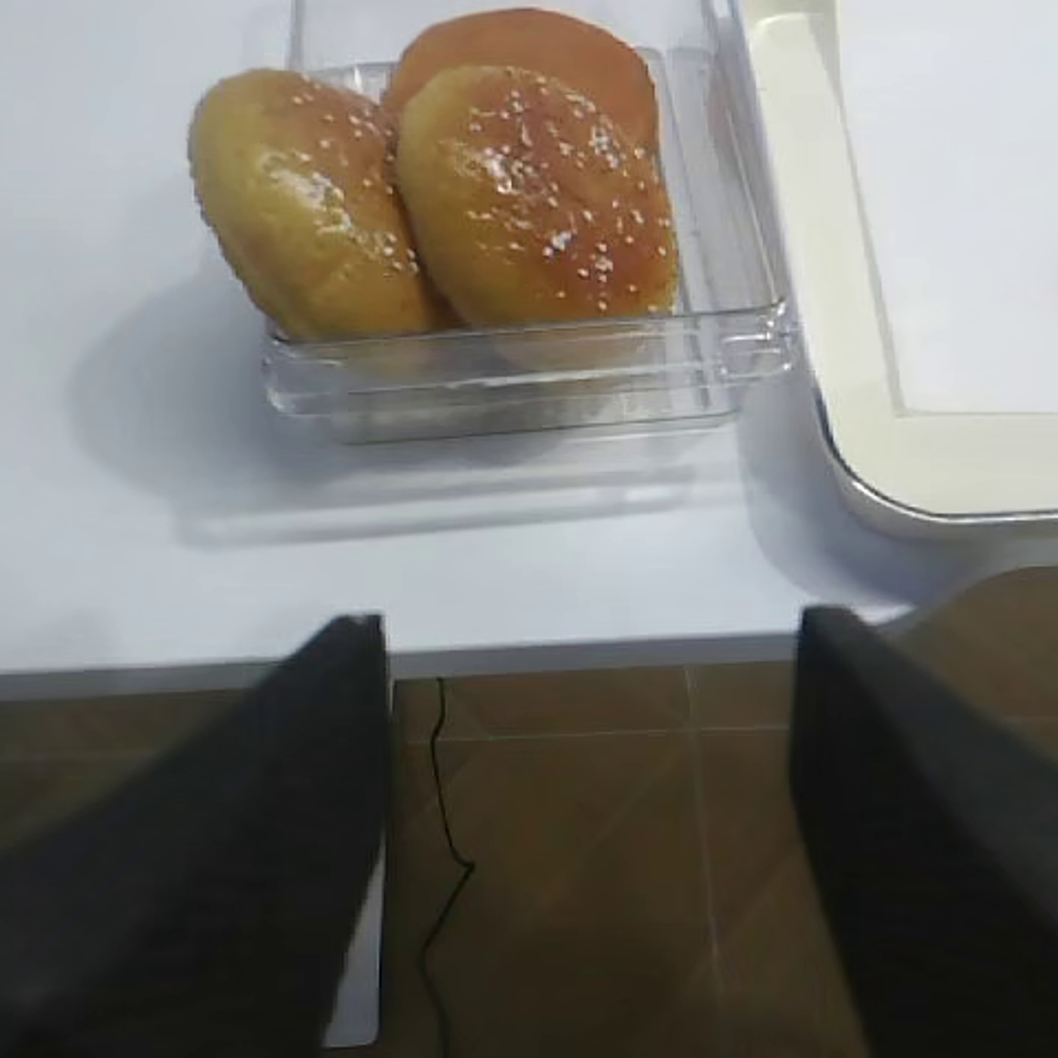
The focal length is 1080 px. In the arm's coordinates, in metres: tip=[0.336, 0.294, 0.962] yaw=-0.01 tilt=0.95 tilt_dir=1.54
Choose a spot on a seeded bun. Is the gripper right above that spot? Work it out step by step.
Seeded bun: at (530, 197)
Where the gripper would land: (558, 948)
Offset right in the image ≈ -0.011 m
Offset up in the image ≈ 0.167 m
Image right, in the arm's axes = (cos(yaw), sin(yaw)) = (cos(-0.01), sin(-0.01)) = (1.000, -0.010)
Image up, in the arm's axes = (-sin(yaw), cos(yaw)) = (0.010, 1.000)
Move = offset right × image right + offset up × image up = -0.011 × (1.000, -0.010) + 0.167 × (0.010, 1.000) = (-0.009, 0.167) m
Goal = tip + move = (0.336, 0.294) + (-0.009, 0.167) = (0.327, 0.461) m
Length of the move = √((-0.009)² + 0.167²) = 0.167 m
Lined up (within 0.02 m)? 0.167 ≥ 0.02, so no
